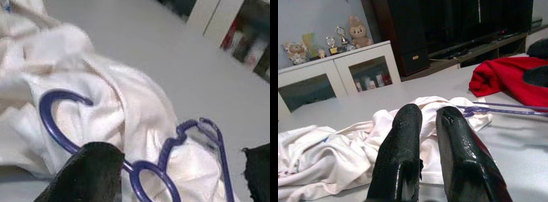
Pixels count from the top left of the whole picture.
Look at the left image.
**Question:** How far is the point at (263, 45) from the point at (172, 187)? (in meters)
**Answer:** About 1.037 meters, straight-line.

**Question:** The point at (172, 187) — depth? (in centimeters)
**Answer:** 23.3 centimeters, roughly.

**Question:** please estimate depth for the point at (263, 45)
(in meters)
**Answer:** The point at (263, 45) sits about 1.147 meters away.

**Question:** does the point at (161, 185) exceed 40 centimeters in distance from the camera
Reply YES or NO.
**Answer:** NO

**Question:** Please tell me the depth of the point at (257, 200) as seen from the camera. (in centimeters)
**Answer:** Somewhere near 9.8 centimeters.

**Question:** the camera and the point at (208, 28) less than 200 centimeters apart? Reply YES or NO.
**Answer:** YES

